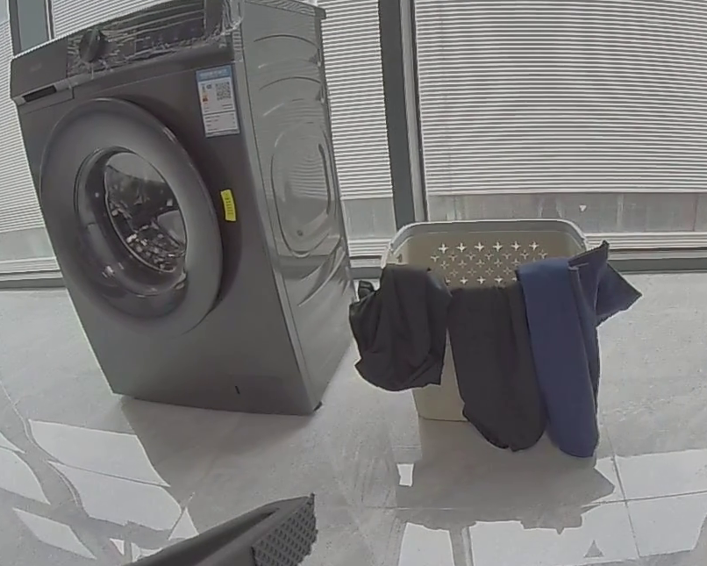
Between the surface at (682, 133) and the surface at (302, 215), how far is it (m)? Best guess: 1.203 m.
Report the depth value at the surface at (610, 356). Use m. About 0.966 m.
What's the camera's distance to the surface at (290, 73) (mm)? Close to 879 mm.
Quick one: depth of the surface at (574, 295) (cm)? 65.9 cm or so.
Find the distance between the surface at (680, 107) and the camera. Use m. It's 1.132 m away.
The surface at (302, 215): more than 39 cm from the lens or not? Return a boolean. True
